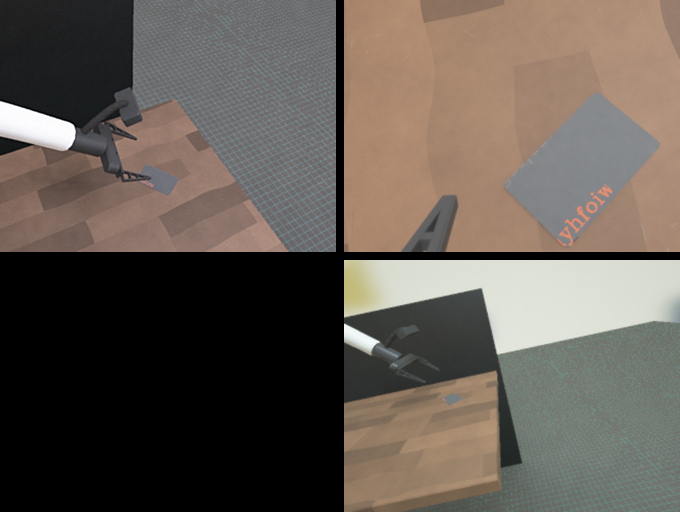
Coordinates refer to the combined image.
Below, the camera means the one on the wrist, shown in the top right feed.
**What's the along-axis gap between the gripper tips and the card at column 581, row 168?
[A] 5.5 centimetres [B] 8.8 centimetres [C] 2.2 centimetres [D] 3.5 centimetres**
B

